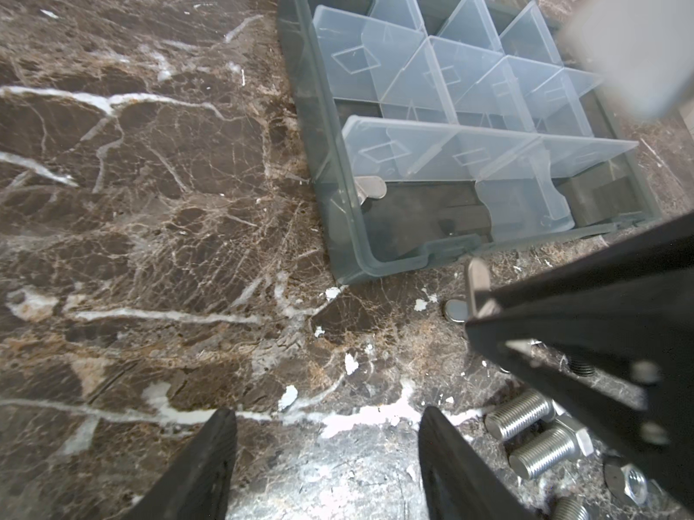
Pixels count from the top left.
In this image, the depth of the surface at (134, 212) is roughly 140 millimeters.
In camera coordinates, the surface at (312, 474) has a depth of 144 millimeters.
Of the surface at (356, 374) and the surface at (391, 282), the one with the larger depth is the surface at (391, 282).
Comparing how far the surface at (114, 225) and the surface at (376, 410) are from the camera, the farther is the surface at (376, 410).
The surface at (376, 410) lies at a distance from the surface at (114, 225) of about 164 millimeters.
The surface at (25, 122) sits 129 millimeters from the camera.
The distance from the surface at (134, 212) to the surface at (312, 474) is 152 millimeters.
